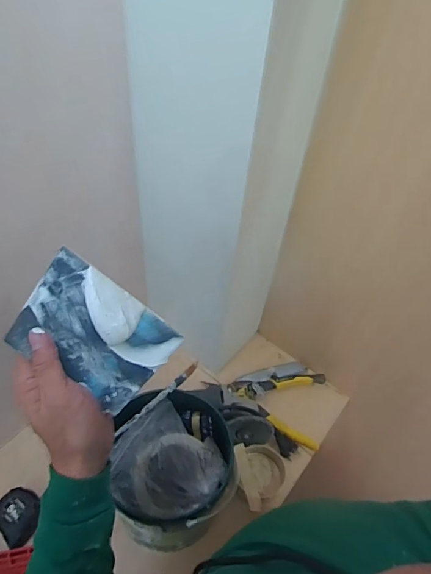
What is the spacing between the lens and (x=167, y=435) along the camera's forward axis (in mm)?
564

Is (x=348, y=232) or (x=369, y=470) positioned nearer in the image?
(x=348, y=232)

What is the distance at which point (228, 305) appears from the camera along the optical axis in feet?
2.356

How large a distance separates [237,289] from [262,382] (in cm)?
20.8

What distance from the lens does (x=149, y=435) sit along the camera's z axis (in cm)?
55.3

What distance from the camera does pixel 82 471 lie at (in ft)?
1.184

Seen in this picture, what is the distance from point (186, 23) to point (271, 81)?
192 mm

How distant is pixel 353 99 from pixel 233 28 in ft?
0.613

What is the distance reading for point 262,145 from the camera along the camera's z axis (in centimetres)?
48.7

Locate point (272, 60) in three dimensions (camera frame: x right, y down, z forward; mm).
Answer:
(55, -220, 409)

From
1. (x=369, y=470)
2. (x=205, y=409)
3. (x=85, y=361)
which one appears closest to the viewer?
(x=85, y=361)

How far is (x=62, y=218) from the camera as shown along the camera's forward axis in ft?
1.779

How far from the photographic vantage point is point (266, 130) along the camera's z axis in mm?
476

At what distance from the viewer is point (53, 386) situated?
35.0 cm

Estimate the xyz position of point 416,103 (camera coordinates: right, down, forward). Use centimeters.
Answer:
(22.3, -20.3, 46.7)

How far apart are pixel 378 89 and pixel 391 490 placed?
754 mm

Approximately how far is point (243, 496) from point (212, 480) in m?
0.144

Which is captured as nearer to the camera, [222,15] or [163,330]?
[163,330]

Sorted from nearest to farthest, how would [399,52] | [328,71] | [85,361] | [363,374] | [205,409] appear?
[85,361] → [399,52] → [328,71] → [205,409] → [363,374]

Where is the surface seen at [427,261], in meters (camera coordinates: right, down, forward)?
(0.288, -0.035, 0.574)

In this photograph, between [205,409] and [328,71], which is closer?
[328,71]

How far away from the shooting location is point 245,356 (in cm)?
88.9

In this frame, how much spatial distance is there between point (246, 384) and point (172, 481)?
0.303 m
